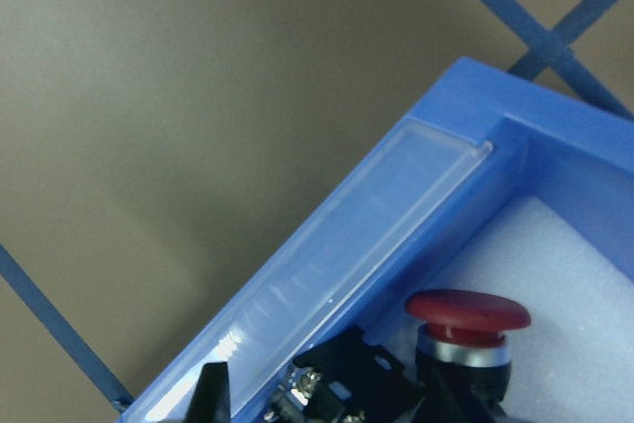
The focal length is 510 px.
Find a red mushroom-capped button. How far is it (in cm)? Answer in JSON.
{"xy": [462, 318], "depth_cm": 15.6}
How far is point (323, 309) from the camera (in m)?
0.158
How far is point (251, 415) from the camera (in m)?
0.160
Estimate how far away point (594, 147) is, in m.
0.131
